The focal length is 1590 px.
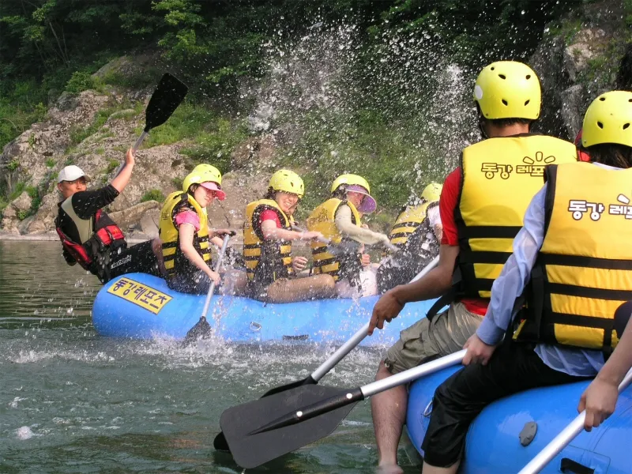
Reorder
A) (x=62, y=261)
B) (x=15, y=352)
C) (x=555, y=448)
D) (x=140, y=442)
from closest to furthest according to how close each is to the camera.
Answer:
(x=555, y=448)
(x=140, y=442)
(x=15, y=352)
(x=62, y=261)

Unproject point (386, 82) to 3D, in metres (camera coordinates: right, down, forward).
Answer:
(2.06, -4.51, 46.28)

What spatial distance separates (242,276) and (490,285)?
8714mm

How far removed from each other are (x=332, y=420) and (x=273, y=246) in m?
7.65

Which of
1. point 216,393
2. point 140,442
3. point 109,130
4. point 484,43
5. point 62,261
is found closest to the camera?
point 140,442

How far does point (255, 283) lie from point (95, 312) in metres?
1.62

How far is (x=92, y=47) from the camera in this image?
70.6 metres

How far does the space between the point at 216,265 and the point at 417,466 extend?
25.1 feet

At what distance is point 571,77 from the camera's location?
111 feet

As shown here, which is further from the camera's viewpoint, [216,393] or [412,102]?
[412,102]

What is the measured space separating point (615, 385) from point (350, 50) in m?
44.9

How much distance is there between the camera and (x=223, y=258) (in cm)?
1573

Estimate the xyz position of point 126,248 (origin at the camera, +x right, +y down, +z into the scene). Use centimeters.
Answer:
(-189, 11, 1581)

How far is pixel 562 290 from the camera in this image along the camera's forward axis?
202 inches

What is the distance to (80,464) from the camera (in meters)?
7.75

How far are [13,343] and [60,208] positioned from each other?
1.76m

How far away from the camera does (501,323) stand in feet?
17.5

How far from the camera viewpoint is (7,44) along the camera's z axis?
250 feet

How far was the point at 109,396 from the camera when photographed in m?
10.3

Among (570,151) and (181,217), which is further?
(181,217)

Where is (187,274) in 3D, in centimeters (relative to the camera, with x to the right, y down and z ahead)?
(-120, 35, 1486)

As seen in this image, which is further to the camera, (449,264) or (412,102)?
(412,102)

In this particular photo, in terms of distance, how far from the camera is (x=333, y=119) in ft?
155
